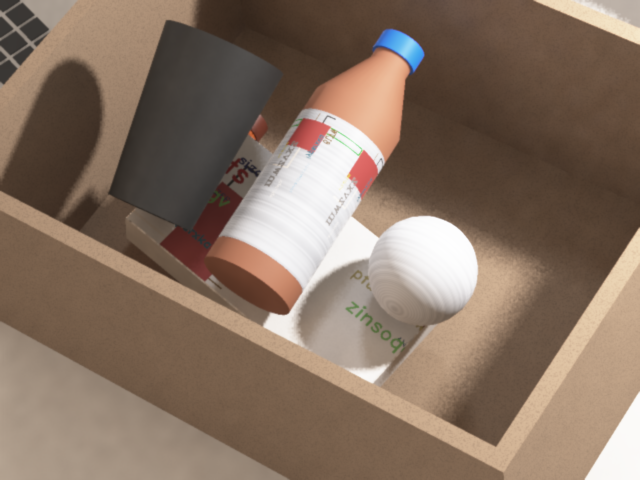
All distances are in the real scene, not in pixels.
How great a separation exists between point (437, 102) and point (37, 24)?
30.7cm

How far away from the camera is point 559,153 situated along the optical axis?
1.340 metres

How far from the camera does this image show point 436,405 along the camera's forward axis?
1.264 metres

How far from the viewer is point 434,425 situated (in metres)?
1.068

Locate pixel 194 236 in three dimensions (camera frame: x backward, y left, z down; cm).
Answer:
(-124.5, 7.9, -0.2)

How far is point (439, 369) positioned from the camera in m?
1.278

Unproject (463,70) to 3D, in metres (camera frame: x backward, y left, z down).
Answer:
(-1.329, -0.096, -0.114)

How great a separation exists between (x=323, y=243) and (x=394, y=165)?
188 millimetres

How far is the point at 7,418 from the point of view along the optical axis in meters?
1.293

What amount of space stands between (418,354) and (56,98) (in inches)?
11.23

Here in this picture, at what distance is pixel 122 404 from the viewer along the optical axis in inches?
50.80

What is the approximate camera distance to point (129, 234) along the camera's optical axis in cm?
126.6

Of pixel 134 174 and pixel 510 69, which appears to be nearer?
pixel 134 174

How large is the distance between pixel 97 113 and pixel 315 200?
204 mm

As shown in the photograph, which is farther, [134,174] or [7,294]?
[7,294]

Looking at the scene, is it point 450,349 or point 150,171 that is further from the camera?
point 450,349

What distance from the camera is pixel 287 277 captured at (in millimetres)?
1180

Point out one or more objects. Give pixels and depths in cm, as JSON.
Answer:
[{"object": "bottle", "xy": [315, 179], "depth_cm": 119.2}, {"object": "ball", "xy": [422, 271], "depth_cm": 117.6}]
